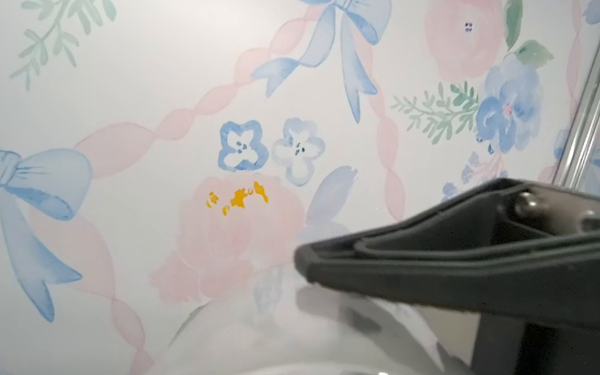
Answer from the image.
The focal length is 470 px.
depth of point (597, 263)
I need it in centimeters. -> Around 8.5 centimeters.
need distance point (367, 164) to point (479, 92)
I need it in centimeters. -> Around 22.2 centimeters.
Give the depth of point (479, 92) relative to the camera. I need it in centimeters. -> Around 69.1 centimeters.
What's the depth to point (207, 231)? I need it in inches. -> Around 20.3 inches.
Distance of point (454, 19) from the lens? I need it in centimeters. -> Around 64.2 centimeters.
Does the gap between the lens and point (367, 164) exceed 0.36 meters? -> Yes.
